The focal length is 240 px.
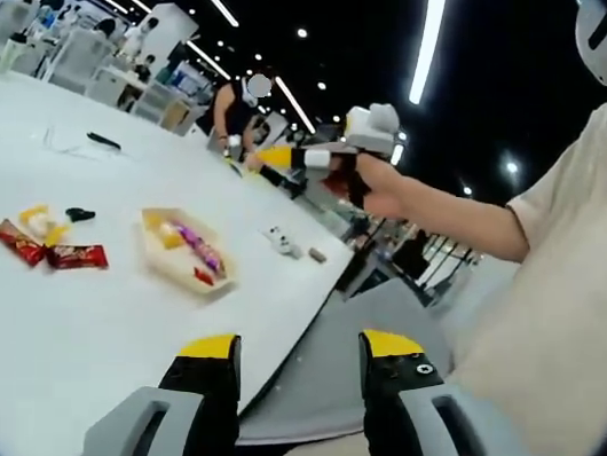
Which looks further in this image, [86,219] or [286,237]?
[286,237]

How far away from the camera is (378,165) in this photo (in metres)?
0.30

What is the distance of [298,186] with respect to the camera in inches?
93.96

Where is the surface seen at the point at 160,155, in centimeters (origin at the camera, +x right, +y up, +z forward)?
(-51.5, 26.1, 74.4)

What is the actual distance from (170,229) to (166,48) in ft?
17.75

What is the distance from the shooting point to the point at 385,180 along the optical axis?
302 mm

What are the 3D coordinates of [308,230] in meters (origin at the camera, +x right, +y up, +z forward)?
(0.030, -0.017, 1.434)

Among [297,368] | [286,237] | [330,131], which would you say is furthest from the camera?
[330,131]

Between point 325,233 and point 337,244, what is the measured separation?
0.18 metres

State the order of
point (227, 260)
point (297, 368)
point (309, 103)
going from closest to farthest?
point (297, 368)
point (227, 260)
point (309, 103)

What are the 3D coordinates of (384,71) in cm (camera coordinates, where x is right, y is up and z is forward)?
(119.9, 225.8, 287.2)

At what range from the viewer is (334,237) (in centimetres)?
194.0

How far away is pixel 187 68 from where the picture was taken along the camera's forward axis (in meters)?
4.02

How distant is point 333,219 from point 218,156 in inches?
143.79

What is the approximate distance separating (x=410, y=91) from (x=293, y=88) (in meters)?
3.19

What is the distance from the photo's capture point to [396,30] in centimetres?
196.6

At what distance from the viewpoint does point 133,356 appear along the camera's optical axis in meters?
0.18

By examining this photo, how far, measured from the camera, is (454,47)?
1.60m

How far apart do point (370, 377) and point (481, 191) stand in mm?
4893

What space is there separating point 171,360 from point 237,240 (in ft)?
1.44

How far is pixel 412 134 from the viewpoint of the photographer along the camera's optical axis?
3786mm

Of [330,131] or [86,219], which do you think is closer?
[86,219]

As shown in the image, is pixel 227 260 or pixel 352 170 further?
pixel 227 260
